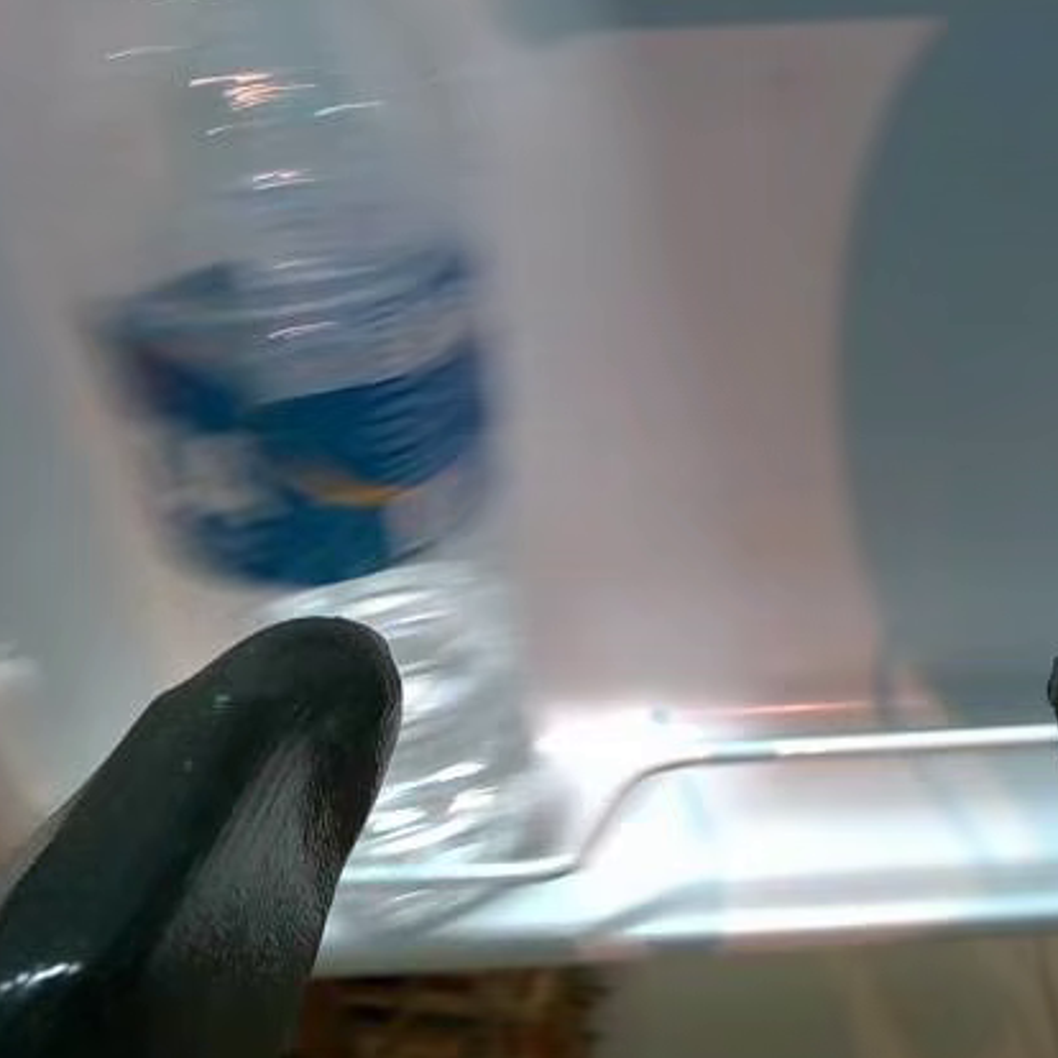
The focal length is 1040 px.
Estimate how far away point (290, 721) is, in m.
0.074
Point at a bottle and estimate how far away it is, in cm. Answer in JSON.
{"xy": [305, 371], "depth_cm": 14.1}
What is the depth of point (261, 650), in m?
0.083
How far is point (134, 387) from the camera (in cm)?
15.4
